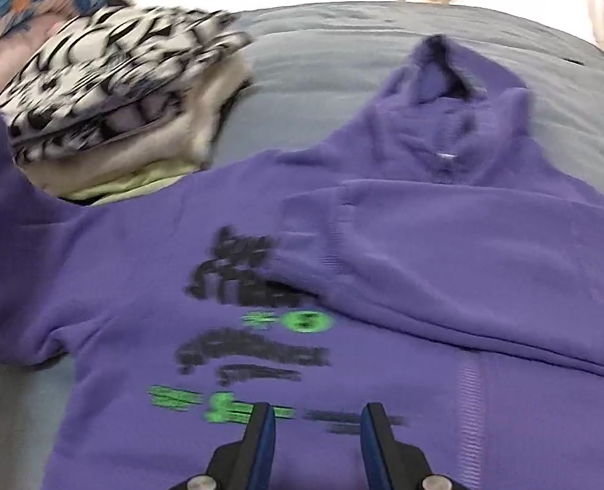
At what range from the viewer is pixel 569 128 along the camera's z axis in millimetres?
393

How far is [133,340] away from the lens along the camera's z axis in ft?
0.727

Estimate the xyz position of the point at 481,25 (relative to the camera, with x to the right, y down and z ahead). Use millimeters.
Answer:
(416, -560, 729)

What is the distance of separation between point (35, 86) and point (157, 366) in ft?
1.240

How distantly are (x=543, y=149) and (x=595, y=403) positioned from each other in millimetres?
302

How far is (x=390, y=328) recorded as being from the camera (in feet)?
0.707

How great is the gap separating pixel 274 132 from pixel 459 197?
22.3cm

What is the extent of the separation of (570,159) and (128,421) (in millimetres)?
481

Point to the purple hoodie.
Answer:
(378,336)

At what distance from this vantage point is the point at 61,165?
1.147 ft

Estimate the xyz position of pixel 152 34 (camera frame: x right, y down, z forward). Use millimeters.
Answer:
(-177, -261, 376)

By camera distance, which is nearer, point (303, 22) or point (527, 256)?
point (527, 256)

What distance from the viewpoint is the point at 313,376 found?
0.646 ft

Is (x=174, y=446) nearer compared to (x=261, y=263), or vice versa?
(x=174, y=446)

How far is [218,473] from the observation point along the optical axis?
7.9 cm

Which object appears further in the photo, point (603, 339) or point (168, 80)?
point (168, 80)

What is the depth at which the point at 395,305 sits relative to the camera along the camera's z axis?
21.7cm

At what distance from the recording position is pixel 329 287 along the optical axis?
0.231 m
